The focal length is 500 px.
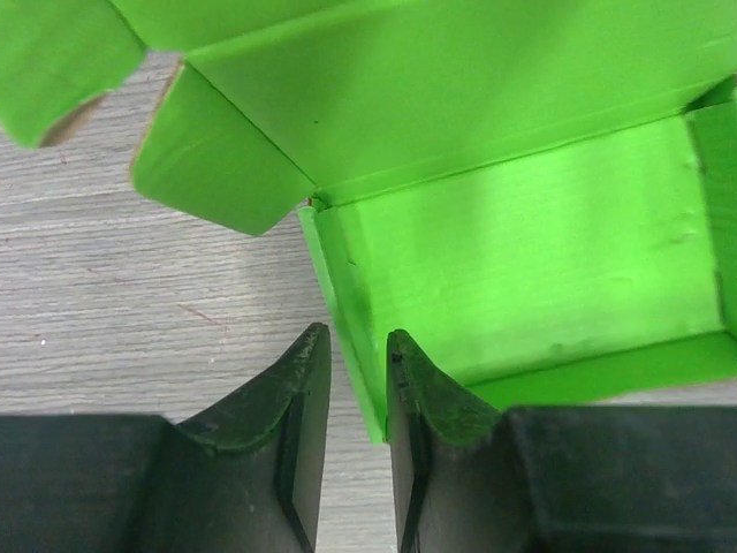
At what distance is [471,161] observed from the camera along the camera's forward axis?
0.510ft

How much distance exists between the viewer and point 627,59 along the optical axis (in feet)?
0.340

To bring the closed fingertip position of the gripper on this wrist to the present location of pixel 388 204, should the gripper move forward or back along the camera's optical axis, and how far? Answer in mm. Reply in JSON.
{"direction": "forward", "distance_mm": 20}

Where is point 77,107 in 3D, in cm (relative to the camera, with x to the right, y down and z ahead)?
(-3.7, -2.2, 6.3)

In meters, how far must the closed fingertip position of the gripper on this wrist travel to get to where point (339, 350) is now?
0.035

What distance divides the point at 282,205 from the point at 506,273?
82mm

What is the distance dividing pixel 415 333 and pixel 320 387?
0.072 m

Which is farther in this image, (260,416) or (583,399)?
(583,399)

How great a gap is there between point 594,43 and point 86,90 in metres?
0.086

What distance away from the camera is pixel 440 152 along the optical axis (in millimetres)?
138

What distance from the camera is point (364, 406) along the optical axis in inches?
6.82

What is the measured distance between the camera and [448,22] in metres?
0.074

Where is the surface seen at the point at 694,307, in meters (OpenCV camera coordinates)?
(0.111, 0.010, 0.169)

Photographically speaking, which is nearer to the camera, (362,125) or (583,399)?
(362,125)

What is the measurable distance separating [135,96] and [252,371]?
105 millimetres

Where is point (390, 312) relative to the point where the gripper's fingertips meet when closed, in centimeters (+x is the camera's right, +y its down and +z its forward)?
(1.2, -0.6, 2.7)

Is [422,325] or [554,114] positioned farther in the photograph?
[422,325]

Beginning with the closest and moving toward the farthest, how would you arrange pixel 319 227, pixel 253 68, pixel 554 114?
pixel 253 68 < pixel 554 114 < pixel 319 227

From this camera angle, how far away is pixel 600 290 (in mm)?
170

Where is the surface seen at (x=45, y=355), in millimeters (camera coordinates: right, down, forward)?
(-126, 31, 191)

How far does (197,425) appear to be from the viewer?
2.92 inches

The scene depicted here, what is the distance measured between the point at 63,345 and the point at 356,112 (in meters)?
0.159

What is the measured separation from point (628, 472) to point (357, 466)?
0.173m

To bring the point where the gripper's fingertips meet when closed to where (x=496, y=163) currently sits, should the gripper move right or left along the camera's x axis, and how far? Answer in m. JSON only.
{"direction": "right", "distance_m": 0.046}

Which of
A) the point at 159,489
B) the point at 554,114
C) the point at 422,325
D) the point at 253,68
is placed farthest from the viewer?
the point at 422,325

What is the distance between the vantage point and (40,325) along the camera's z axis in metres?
0.189

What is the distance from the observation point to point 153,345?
187 mm
